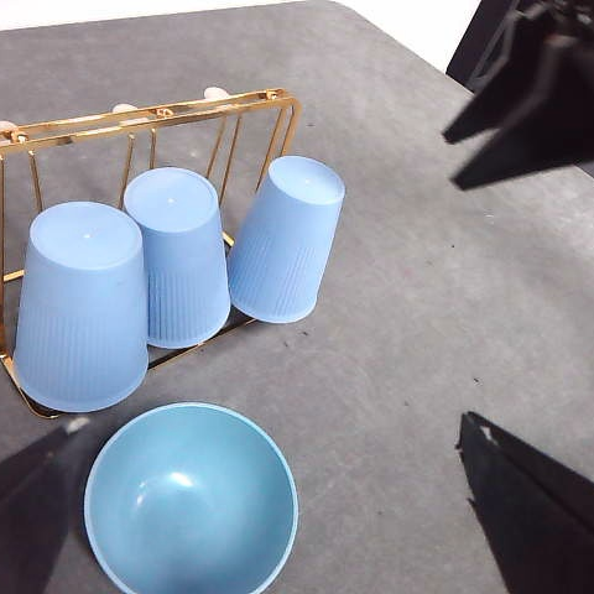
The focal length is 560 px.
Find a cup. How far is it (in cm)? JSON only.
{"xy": [81, 358], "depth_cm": 31.9}
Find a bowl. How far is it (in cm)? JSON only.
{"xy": [193, 504], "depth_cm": 36.2}
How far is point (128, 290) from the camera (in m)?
0.307
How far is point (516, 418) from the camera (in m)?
0.507
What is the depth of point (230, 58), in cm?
80.6
